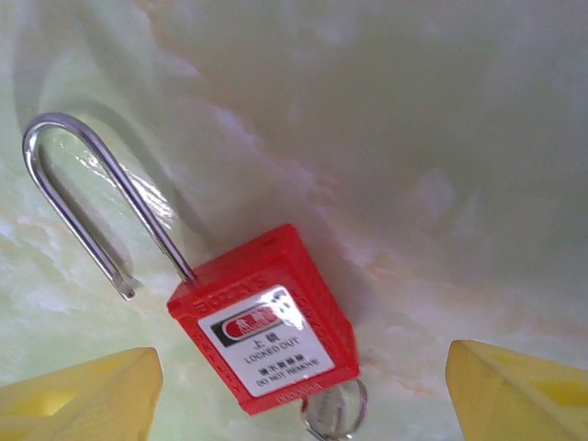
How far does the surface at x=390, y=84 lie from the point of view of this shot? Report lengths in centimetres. Close to 9.3 cm.
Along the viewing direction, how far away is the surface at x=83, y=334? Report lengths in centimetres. Around 12.6 cm.
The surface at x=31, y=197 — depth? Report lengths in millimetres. I'd estimate 108 mm.
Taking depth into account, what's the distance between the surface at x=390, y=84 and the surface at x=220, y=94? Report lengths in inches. Approximately 1.8 in.
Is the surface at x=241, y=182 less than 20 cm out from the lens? Yep.
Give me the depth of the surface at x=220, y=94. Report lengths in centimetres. 9.5 cm.
